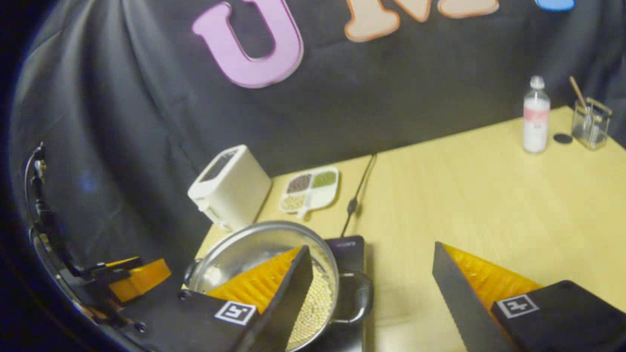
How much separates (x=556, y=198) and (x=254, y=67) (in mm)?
746

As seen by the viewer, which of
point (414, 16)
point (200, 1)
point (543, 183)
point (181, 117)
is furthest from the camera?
point (181, 117)

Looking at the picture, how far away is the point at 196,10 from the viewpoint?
43.3cm

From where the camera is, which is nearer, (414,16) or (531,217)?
(531,217)

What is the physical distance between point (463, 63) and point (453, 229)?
0.42 m

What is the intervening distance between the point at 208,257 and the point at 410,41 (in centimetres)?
63.2

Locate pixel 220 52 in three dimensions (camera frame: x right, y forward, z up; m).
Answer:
(-0.261, 0.515, 0.343)

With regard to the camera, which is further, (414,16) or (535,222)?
(414,16)

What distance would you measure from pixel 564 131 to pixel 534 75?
0.19 m

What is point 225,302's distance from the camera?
84 millimetres

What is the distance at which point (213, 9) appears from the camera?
16.86 inches

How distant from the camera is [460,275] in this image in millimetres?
91

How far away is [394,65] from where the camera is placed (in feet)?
1.50

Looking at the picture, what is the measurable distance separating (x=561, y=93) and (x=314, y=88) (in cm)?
70.6

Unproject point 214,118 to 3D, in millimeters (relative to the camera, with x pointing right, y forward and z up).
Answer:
(-304, 662, 181)

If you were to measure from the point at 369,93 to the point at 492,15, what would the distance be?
0.38m

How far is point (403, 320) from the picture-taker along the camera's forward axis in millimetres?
284

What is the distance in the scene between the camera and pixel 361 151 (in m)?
0.65

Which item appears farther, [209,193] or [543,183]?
[209,193]

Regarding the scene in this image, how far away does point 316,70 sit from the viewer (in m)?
0.51

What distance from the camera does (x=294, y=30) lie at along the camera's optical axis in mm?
444

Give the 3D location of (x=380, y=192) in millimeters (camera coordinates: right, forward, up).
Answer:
(153, 538, -44)

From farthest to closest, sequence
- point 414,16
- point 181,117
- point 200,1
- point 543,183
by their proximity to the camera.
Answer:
point 181,117, point 200,1, point 414,16, point 543,183
